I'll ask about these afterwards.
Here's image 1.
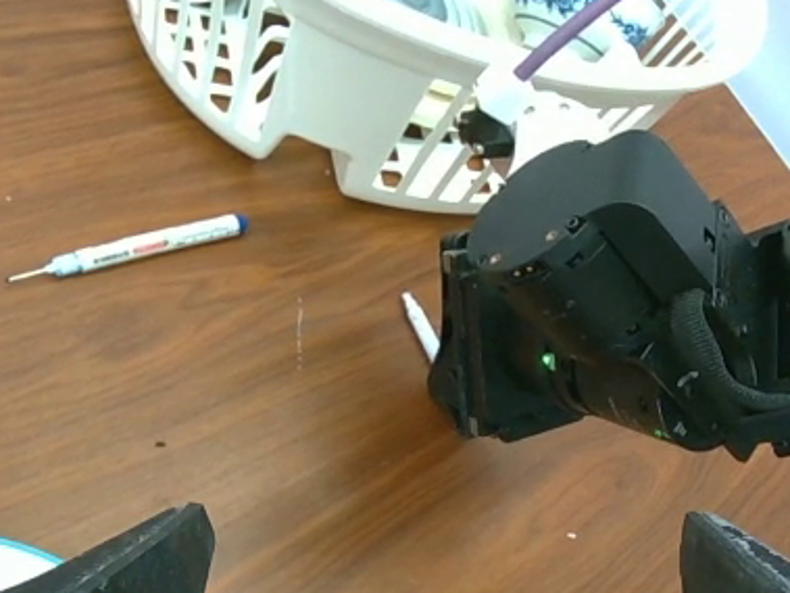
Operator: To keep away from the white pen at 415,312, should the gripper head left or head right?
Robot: right
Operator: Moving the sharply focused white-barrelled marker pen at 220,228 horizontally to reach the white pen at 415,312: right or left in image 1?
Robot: right
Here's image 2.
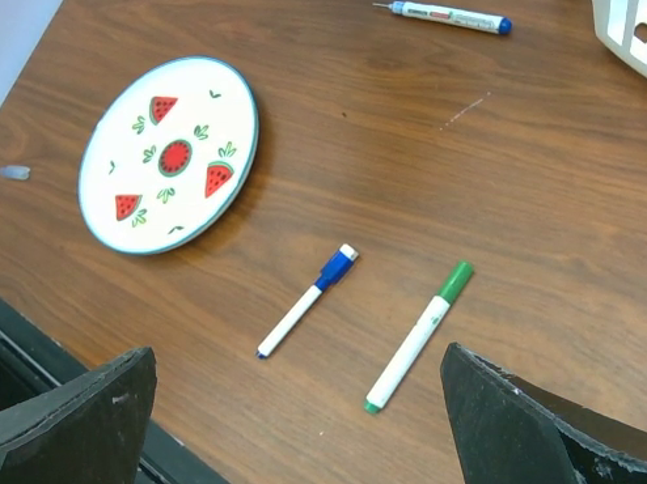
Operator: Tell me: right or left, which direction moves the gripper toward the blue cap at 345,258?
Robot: right
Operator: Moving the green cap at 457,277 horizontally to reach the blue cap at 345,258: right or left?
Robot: left
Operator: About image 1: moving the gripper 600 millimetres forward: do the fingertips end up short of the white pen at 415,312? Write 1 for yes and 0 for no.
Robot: 0
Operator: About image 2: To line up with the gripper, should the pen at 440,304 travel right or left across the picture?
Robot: left
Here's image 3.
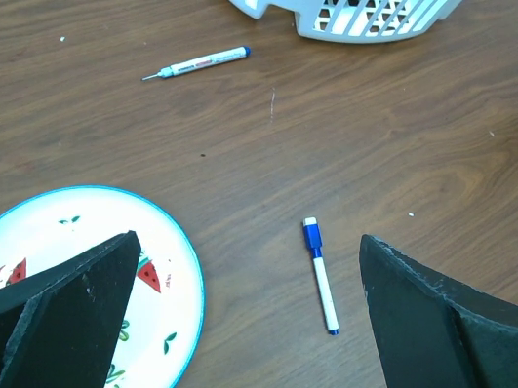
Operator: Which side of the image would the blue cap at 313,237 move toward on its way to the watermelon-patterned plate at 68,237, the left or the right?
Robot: left
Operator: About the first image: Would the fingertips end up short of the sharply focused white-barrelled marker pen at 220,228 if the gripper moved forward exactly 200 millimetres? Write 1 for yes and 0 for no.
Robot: 1
